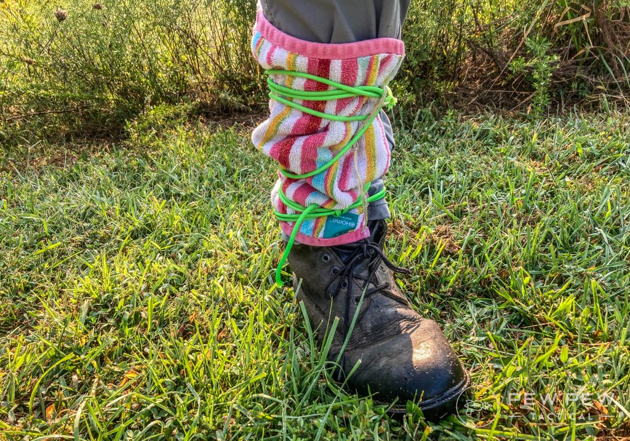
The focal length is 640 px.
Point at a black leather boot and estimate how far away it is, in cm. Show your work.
Position in the image: (377, 326)
Edge pixels: (296, 243), (447, 413)
Size in pixels = √((447 - 296)² + (413 - 243)²) = 227 px
True size ≈ 25.2 cm
Distance from the camera = focal length × true size / size in pixels = 640 × 25.2 / 227 = 71.0 cm
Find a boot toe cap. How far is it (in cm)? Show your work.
Position in the image: (413, 369)
Edge pixels: (346, 360), (466, 373)
Size in pixels = √((466 - 346)² + (373 - 360)²) = 121 px
True size ≈ 12.4 cm
Distance from the camera = focal length × true size / size in pixels = 640 × 12.4 / 121 = 65.6 cm
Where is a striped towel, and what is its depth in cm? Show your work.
Position in the image: (323, 133)
Edge pixels: (321, 45), (331, 245)
Size in pixels = √((331 - 321)² + (245 - 45)²) = 200 px
True size ≈ 21.3 cm
Distance from the camera = focal length × true size / size in pixels = 640 × 21.3 / 200 = 68.2 cm
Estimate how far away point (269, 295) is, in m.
0.81
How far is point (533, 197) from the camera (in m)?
0.96
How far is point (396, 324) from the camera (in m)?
0.71
